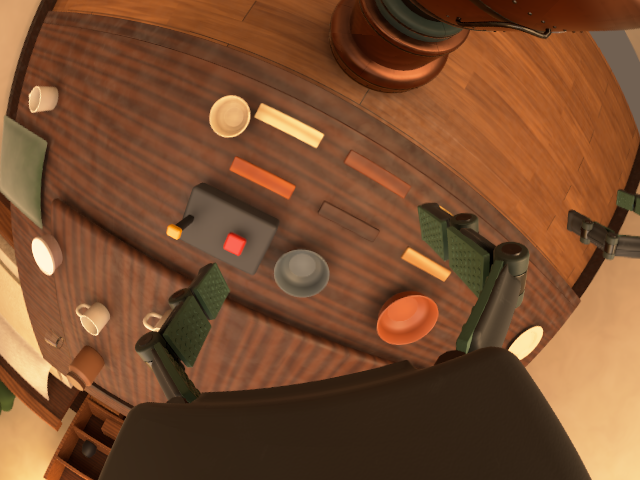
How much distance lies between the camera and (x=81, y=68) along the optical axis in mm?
348

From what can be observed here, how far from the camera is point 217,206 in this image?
1.485ft

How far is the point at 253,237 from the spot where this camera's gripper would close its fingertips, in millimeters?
331

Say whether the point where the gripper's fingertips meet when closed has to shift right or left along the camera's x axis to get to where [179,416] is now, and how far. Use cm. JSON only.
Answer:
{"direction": "left", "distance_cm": 2.9}

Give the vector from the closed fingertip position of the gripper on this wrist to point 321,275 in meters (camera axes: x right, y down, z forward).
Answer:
(0.005, 0.067, 0.377)

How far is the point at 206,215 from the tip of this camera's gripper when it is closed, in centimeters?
36.0

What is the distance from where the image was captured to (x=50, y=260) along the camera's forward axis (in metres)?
0.444

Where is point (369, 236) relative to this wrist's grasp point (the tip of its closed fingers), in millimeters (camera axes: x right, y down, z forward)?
(101, -14, 355)

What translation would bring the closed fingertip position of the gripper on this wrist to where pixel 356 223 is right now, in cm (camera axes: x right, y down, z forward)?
(7.3, -4.0, 34.4)

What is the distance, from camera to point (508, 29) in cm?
28.5

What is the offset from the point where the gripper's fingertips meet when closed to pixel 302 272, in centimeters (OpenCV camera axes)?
(-3.6, 6.2, 38.8)

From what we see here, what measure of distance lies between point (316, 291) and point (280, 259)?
0.102 meters

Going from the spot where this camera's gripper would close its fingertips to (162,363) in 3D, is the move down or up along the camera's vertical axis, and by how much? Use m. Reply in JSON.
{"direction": "down", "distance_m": 0.043}

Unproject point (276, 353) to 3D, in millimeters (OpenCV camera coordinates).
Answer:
(-108, 281, 605)

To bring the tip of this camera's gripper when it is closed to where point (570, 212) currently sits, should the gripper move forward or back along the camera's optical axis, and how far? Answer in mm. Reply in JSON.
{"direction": "forward", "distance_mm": 45}

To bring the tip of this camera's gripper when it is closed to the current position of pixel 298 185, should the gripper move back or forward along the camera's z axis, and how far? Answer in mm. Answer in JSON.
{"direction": "forward", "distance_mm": 322}

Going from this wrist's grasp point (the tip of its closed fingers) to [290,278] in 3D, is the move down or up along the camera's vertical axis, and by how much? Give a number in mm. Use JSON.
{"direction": "down", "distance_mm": 75}

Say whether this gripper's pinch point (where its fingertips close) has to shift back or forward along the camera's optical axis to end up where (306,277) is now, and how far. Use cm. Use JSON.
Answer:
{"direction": "forward", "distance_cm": 39.1}

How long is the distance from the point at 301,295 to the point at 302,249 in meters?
0.106

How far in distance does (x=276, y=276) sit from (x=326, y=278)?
100 mm
